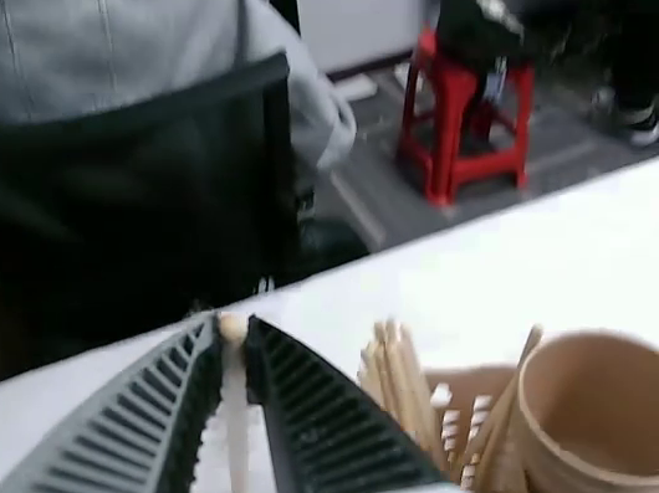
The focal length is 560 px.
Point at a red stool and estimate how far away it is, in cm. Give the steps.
Location: (442, 163)
Edge pixels: (403, 114), (527, 124)
Size in the image = sqrt((527 - 403)**2 + (124 - 114)**2) = 124 px
Actual size ~ 37.2 cm
Depth = focal length * actual size / size in the image = 560 * 37.2 / 124 = 168.0 cm
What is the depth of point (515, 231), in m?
0.572
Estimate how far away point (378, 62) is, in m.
2.285
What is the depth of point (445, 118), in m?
1.484
